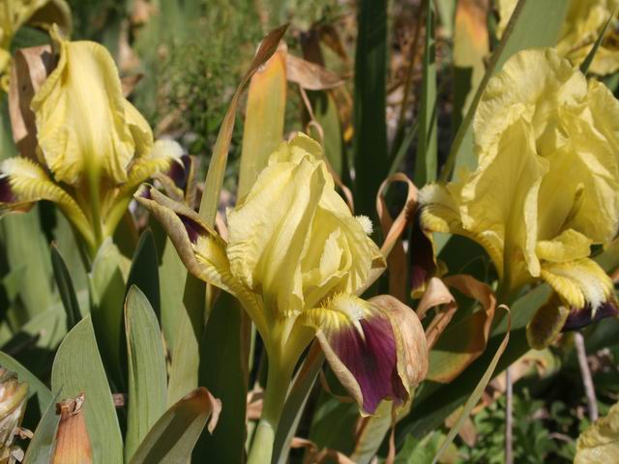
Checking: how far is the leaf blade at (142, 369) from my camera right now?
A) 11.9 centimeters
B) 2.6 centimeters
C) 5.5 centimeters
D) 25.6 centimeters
D
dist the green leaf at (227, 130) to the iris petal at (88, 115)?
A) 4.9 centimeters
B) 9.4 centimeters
A
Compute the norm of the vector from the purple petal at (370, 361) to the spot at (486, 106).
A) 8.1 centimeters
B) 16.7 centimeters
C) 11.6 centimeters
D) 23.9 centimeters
A
